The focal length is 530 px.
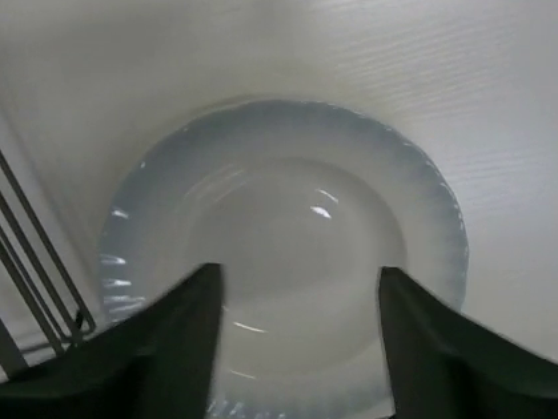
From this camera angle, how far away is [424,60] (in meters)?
0.25

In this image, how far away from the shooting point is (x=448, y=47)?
0.805 ft

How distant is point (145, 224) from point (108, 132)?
51 millimetres

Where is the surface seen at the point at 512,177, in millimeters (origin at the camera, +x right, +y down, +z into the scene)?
(123, -17, 269)

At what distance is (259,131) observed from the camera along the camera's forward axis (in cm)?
24.6

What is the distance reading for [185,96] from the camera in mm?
254

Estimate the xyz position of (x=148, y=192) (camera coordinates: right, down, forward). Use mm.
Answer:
(-65, -9, 266)

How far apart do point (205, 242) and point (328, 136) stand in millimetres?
89

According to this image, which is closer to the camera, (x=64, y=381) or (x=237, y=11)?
(x=64, y=381)

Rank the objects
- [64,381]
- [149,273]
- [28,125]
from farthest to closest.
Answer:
[149,273], [28,125], [64,381]

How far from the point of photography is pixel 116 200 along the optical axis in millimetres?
257

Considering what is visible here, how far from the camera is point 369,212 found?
0.28 m

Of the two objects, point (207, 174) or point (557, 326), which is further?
point (557, 326)

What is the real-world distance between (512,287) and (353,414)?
4.92 inches

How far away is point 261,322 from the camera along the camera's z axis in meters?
0.30

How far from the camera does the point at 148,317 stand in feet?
0.34

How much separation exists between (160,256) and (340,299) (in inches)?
4.03

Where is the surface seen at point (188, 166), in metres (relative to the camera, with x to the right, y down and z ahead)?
(-0.044, -0.021, 0.260)

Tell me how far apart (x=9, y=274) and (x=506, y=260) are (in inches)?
10.74

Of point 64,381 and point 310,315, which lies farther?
point 310,315

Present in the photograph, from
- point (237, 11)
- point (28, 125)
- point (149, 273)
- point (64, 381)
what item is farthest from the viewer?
point (149, 273)

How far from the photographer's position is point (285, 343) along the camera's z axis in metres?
0.31

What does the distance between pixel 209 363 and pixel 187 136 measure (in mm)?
137
